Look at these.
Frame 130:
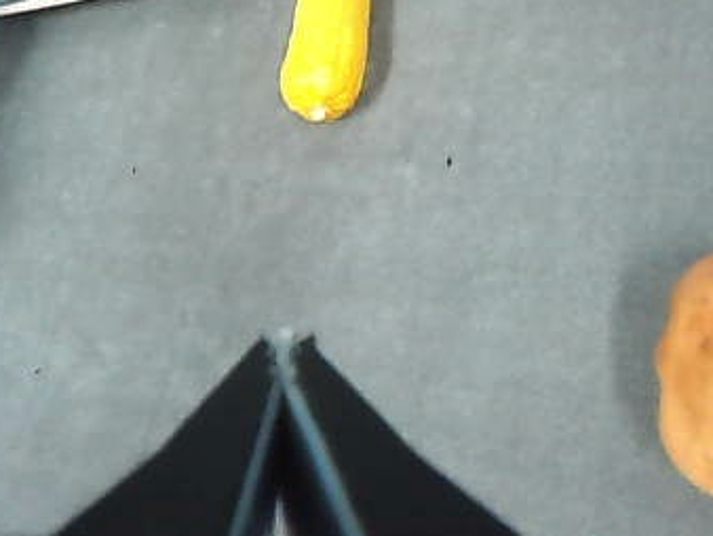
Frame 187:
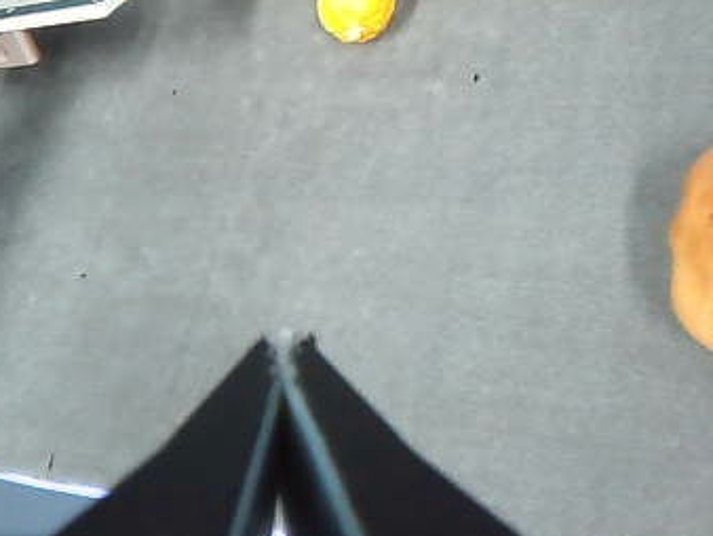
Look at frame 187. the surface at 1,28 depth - 0.588 m.
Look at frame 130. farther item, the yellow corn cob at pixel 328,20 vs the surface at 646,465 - The yellow corn cob at pixel 328,20.
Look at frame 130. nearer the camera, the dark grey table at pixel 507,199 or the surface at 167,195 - The dark grey table at pixel 507,199.
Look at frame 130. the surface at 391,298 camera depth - 0.481 m.
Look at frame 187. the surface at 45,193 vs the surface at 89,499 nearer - The surface at 89,499.
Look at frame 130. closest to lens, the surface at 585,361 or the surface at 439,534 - The surface at 439,534.
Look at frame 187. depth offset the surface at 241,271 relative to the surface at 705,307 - 0.159 m.
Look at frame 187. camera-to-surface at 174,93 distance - 0.625 m.
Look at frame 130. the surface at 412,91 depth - 0.518 m.
